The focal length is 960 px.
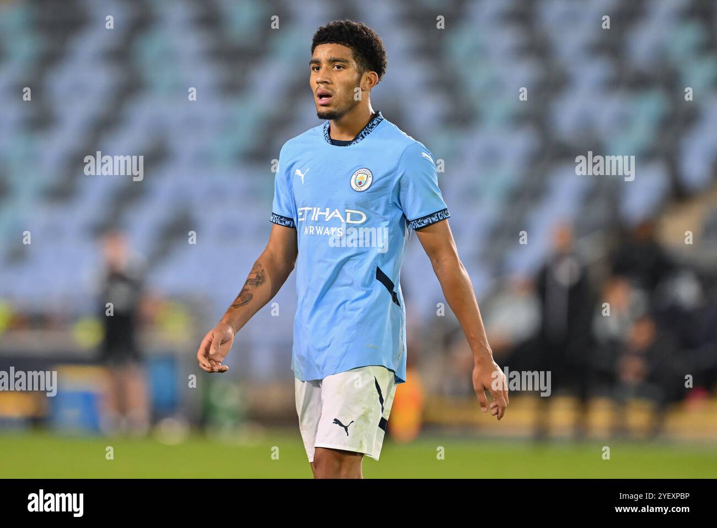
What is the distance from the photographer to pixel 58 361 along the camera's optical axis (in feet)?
37.3

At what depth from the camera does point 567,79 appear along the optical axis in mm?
14195

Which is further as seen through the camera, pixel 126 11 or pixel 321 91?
pixel 126 11

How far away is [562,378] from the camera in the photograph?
10.7 m

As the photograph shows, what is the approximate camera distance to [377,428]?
340 cm

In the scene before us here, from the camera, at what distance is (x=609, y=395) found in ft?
37.2

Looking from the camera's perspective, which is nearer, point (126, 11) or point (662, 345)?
point (662, 345)

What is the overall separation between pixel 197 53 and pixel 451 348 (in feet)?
20.9

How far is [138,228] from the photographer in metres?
14.6

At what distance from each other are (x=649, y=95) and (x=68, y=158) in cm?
880

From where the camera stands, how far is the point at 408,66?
48.9ft

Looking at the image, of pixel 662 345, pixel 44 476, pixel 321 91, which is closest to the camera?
pixel 321 91

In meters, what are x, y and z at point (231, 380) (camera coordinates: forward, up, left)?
(11.50, -1.39, 1.51)

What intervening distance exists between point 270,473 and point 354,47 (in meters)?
4.63

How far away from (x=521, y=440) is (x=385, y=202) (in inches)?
311

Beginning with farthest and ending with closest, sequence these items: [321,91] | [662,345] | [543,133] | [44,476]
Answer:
[543,133] → [662,345] → [44,476] → [321,91]

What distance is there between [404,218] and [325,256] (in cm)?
33

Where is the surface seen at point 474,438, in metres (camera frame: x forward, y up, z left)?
(11.07, -2.00, -1.33)

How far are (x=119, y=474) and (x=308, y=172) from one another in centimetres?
443

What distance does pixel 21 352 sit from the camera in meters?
11.4

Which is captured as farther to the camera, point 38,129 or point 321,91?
point 38,129

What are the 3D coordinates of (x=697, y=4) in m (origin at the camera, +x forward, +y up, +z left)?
(14.26, 3.83, -5.02)

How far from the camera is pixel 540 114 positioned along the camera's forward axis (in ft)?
46.1
